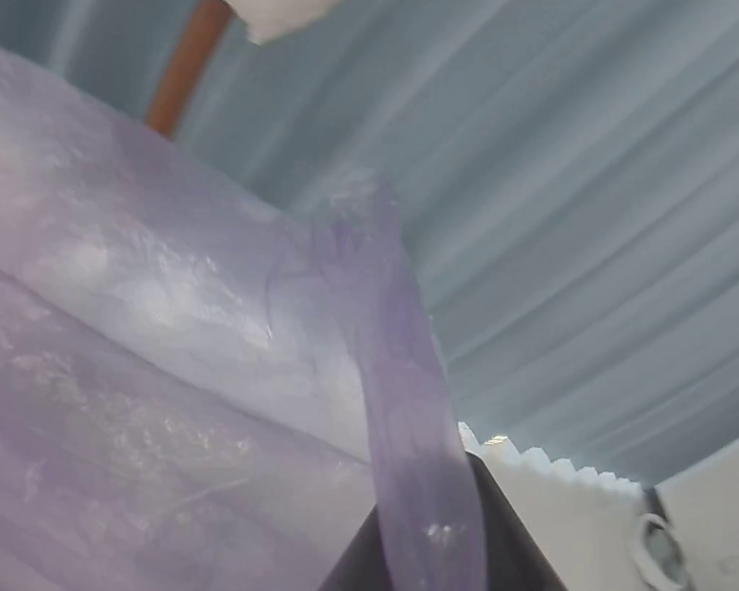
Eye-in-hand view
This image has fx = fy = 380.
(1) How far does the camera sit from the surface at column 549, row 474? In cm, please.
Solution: 115.9 centimetres, roughly.
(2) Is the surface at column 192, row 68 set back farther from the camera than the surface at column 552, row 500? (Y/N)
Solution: N
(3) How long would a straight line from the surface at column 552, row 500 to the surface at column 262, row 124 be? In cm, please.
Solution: About 135.5 centimetres.
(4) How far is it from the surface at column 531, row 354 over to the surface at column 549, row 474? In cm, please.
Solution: It comes to 70.5 centimetres.
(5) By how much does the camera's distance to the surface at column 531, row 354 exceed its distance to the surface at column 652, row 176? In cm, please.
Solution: 29.2 centimetres, approximately.
